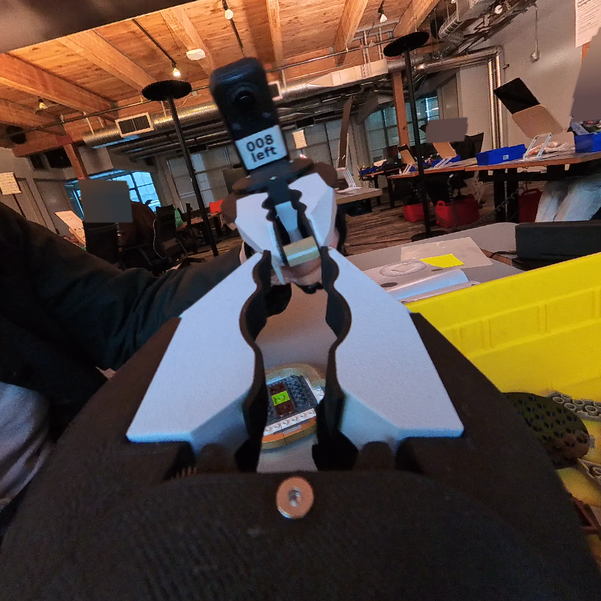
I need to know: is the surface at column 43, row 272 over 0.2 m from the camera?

yes

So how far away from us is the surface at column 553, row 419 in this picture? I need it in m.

0.222

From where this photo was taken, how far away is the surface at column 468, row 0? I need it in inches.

155.9

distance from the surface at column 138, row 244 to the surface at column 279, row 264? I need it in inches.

134.3

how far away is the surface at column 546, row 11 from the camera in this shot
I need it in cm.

455.1

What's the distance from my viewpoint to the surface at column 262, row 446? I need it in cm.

27.5

